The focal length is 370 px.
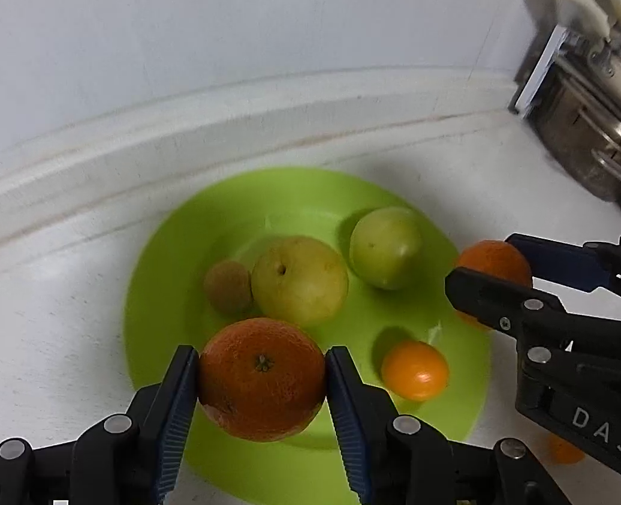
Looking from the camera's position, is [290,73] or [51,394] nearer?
[51,394]

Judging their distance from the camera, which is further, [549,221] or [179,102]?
[549,221]

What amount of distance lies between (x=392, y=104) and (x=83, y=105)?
27.3 centimetres

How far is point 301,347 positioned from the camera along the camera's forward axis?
0.349 feet

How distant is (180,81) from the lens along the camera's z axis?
0.218 meters

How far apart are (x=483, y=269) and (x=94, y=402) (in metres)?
0.205

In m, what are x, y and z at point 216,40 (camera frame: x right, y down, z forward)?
(-0.057, -0.140, 0.207)

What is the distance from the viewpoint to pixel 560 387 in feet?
0.229

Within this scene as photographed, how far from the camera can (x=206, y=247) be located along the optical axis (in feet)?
0.713

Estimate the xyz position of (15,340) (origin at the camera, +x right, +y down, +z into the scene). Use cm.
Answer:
(-17.6, 5.4, 16.6)

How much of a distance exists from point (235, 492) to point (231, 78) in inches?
10.06

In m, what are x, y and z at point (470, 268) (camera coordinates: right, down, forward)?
(0.066, 0.006, 0.142)

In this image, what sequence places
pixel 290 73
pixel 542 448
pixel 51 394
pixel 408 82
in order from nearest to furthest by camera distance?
pixel 51 394 < pixel 542 448 < pixel 290 73 < pixel 408 82

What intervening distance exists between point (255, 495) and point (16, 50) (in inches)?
10.31

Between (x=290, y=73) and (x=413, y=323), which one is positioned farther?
(x=290, y=73)

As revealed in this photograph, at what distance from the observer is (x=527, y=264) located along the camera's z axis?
5.93 inches

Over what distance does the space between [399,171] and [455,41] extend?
0.565ft

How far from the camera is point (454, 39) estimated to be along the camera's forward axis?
12.80 inches

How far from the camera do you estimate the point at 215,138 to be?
0.841 ft

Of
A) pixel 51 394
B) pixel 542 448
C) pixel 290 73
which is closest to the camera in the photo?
pixel 51 394

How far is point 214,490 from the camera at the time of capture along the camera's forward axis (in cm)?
15.2

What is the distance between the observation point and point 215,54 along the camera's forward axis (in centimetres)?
21.6

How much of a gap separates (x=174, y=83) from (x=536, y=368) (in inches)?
9.70
